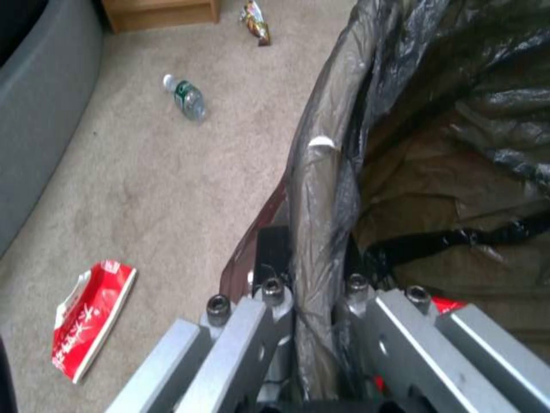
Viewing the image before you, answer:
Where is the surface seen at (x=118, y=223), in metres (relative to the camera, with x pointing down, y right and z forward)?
(0.021, -0.342, 0.613)

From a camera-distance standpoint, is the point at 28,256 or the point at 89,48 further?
the point at 89,48

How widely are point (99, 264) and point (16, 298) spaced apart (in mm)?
184

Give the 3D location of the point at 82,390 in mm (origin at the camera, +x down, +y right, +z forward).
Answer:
(225, -320, 463)

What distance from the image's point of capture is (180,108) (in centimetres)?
77.5

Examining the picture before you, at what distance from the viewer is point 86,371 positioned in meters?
0.468

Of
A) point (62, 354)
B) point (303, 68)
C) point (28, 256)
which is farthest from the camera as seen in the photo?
point (303, 68)

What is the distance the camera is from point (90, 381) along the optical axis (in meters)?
0.468

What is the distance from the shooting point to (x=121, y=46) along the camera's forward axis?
95.4cm

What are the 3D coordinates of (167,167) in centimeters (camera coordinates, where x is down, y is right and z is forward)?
(-7.8, -26.0, 67.7)

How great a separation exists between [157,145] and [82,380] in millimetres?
417

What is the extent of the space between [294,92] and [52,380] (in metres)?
0.702

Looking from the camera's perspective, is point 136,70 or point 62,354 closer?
point 62,354

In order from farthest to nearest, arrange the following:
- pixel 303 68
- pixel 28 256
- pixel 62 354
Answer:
1. pixel 303 68
2. pixel 28 256
3. pixel 62 354

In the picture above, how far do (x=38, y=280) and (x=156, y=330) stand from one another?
0.913 ft

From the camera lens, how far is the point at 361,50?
0.118 m

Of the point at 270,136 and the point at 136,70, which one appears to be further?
the point at 136,70

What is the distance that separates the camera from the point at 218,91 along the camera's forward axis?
80.4cm

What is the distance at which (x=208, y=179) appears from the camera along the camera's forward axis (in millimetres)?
651

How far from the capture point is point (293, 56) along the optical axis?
863mm

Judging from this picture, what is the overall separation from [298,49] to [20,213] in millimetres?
784

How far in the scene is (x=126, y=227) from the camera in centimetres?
60.7

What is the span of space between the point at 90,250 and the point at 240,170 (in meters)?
0.343
